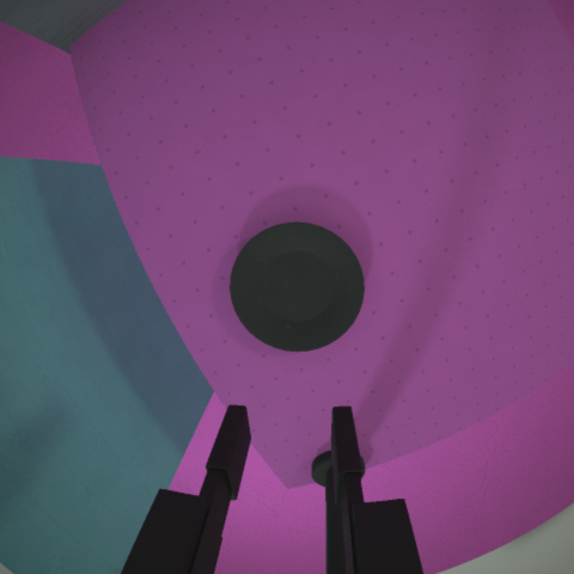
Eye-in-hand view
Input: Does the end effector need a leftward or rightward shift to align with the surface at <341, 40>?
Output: right
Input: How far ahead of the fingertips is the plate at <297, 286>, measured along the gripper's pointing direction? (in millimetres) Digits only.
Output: 234
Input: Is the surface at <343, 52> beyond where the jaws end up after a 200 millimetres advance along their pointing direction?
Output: Yes.
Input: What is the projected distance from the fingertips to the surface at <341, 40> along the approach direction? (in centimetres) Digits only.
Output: 23.9
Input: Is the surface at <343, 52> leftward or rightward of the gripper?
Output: right
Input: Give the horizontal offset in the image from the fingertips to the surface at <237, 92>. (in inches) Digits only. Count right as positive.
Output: -3.0
